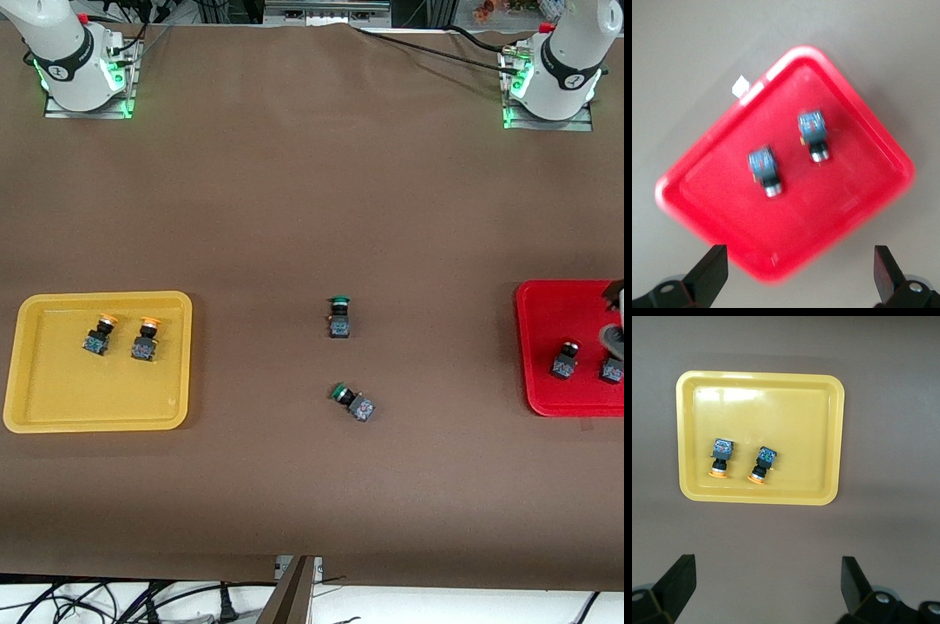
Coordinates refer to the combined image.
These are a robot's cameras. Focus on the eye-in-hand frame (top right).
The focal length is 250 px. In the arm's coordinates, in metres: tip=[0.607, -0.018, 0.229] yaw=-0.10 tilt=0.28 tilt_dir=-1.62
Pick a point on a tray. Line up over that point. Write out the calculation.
Tray: pixel (822, 205)
Going straight down, the gripper lands at: (807, 146)
Error right in the image ≈ 0.020 m
Error up in the image ≈ -0.111 m
Image right, in the arm's axes = (cos(yaw), sin(yaw)) = (cos(-0.10), sin(-0.10)) = (0.995, -0.100)
Image up, in the arm's axes = (-sin(yaw), cos(yaw)) = (0.100, 0.995)
Move = error right · image right + error up · image up = 0.020 · (0.995, -0.100) + (-0.111) · (0.100, 0.995) = (0.009, -0.112) m
Goal = tip + move = (0.607, -0.018) + (0.009, -0.112) = (0.616, -0.130) m
Length of the move = √(0.009² + (-0.112)²) = 0.112 m
Lined up before moving (within 0.02 m)? 0.112 ≥ 0.02, so no
